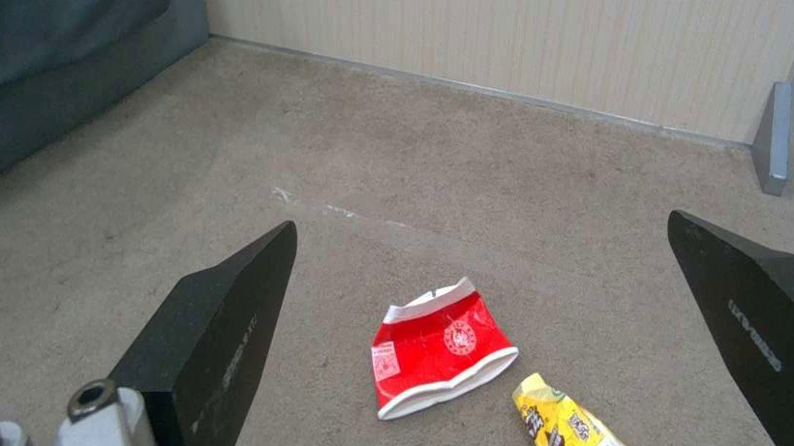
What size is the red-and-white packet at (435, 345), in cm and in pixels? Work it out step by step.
True size ≈ 15.2 cm
Edge pixels: (374, 370), (494, 323)
Apparent size = √((494 - 374)² + (370 - 323)²) = 129 px
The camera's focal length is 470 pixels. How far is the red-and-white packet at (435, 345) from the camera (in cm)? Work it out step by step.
Depth = focal length · true size / apparent size = 470 · 15.2 / 129 = 55.4 cm
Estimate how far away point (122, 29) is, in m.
0.85
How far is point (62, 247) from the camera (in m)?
0.64
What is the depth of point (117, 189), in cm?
73.7
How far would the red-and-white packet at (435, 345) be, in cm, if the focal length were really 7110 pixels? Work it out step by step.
Depth = focal length · true size / apparent size = 7110 · 15.2 / 129 = 837.8 cm
